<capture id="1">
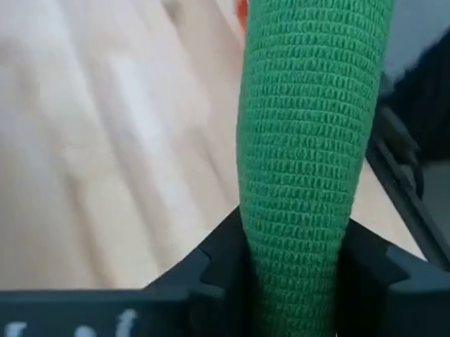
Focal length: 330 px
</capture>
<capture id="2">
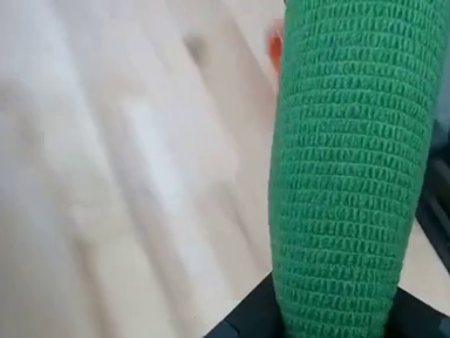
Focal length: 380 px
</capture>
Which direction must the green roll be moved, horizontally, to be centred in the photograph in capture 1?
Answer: Left
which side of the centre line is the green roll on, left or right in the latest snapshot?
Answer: Right
